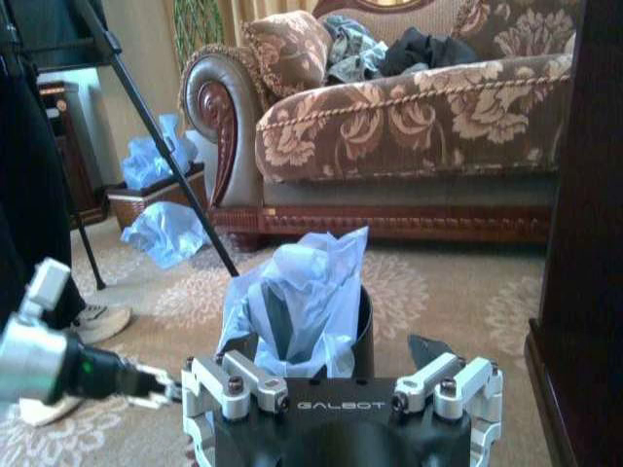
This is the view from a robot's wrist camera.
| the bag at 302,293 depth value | 21.4 inches |
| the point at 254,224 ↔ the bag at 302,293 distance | 30.9 inches |
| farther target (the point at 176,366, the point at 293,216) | the point at 293,216 |
